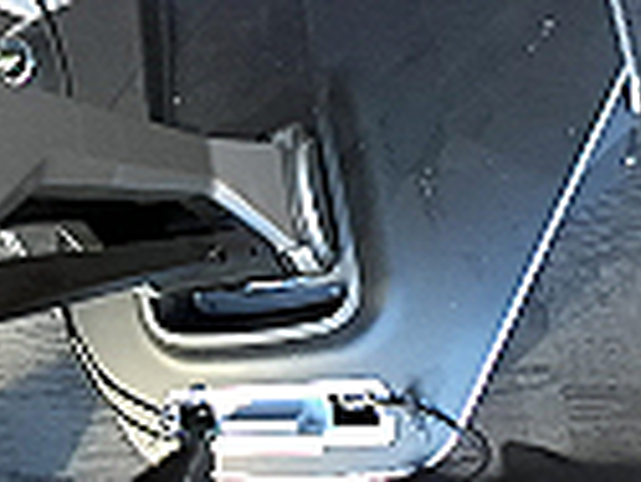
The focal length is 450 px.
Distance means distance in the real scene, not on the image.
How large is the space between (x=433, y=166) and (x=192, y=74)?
292mm

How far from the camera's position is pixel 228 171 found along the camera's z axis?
266 millimetres

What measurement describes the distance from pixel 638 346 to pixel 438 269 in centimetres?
43.1

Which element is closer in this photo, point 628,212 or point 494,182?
point 494,182

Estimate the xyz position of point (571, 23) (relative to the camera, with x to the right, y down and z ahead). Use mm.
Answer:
(197, -172, 372)

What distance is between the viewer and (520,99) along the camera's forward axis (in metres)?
0.38

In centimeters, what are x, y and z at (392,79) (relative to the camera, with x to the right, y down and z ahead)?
(6.3, -14.4, 40.7)

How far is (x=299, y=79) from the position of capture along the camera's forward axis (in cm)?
45.8

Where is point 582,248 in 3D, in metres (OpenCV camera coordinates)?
(0.357, 0.011, 0.648)

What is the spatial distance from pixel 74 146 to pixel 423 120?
1.009 ft

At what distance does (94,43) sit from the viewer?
1.647 feet

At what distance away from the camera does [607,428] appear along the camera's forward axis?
657mm

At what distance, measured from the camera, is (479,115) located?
0.39m

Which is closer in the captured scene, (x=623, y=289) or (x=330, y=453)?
(x=330, y=453)

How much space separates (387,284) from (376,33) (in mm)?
227

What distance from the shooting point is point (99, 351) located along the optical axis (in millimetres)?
478

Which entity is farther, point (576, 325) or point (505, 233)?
point (576, 325)

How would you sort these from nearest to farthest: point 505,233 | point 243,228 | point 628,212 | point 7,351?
point 243,228 → point 505,233 → point 628,212 → point 7,351

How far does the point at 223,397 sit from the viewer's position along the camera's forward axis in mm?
435

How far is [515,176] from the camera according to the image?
0.38 meters

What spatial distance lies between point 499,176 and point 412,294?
120 millimetres

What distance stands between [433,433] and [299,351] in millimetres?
131

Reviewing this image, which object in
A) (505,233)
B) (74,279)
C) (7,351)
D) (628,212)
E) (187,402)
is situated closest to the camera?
(74,279)
